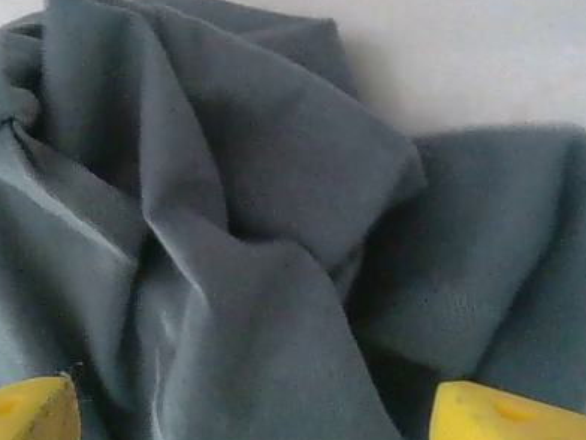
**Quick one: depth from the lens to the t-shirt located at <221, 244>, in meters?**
Estimated at 0.137 m.

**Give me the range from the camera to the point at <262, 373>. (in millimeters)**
138 mm, roughly.

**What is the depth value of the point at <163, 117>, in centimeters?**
13.7 cm, roughly.

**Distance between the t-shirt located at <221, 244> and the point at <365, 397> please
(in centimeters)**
I get 4.7 cm.

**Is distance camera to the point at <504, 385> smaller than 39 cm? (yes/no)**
Yes

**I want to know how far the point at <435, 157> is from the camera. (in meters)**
About 0.186 m from the camera.

